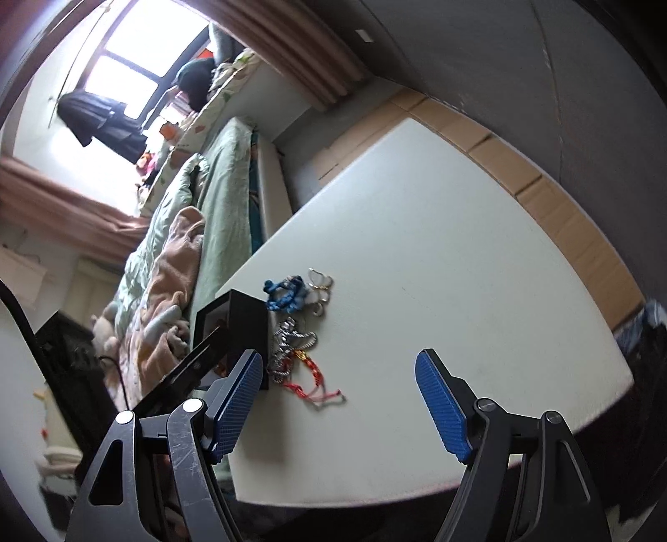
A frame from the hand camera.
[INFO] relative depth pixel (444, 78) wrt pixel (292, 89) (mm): -648
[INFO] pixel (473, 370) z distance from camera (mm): 155
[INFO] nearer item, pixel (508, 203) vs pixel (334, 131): pixel (508, 203)
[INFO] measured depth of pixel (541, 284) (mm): 137
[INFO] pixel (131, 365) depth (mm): 570
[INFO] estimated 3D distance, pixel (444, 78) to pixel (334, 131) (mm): 763
